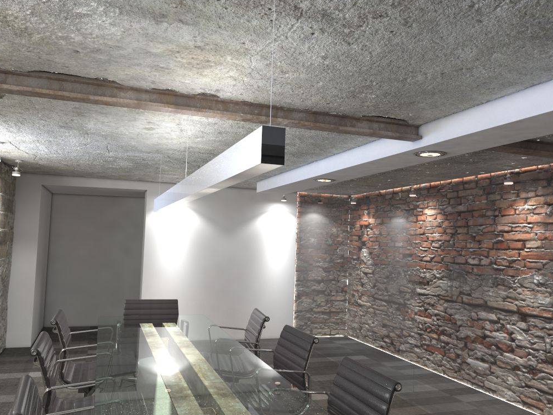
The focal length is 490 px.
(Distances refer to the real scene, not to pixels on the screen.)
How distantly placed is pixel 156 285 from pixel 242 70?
493cm

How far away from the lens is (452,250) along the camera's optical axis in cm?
403

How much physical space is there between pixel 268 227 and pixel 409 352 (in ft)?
10.3

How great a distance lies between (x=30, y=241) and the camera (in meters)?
6.10

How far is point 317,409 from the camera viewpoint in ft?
6.70

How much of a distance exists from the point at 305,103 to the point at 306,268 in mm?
4427

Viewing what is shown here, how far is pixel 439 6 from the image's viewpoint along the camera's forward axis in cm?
153

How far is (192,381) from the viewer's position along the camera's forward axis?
2390 mm

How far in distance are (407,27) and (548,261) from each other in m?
2.19

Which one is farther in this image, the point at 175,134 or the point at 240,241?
the point at 240,241

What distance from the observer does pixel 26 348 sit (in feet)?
19.4

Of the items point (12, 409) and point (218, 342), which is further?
point (218, 342)

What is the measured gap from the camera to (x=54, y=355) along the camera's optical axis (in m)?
2.83

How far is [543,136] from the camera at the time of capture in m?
3.22

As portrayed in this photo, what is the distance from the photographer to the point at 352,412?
7.25ft

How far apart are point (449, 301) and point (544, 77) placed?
2341 millimetres

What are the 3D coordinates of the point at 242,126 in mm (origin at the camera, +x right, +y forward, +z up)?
(-222, 3226, 534)

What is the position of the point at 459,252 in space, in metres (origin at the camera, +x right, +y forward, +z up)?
(1.48, 3.94, -0.36)

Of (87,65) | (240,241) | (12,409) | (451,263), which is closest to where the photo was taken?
(12,409)

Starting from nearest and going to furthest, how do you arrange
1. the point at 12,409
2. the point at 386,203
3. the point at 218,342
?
the point at 12,409
the point at 218,342
the point at 386,203

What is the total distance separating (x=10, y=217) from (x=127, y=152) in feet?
7.73

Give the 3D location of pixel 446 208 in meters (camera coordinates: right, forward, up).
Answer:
(1.43, 4.13, -0.01)

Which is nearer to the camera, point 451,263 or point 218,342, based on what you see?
point 218,342
